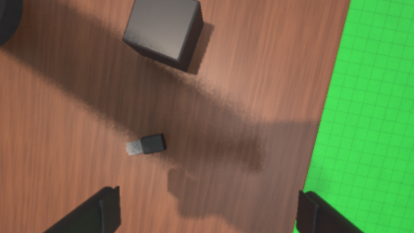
Query: move needed by the fingertips to reach the plug, gripper frame
(Unit: millimeters) Answer in a sentence.
Result: For the jaws to reach the plug, they need to travel 55 mm left, 23 mm up and 78 mm forward.
Query: Relative to the gripper's current aim, how far over and up or down is the block (millimeters)? Answer in a sentence.
Result: The in-plane displacement between the gripper axis and the block amounts to 32 mm left and 113 mm up.
Query: How far should the end effector advance along its axis to be level with the block (millimeters)? Answer in a sentence.
Result: The approach depth from the fingertips to the block is about 50 mm.
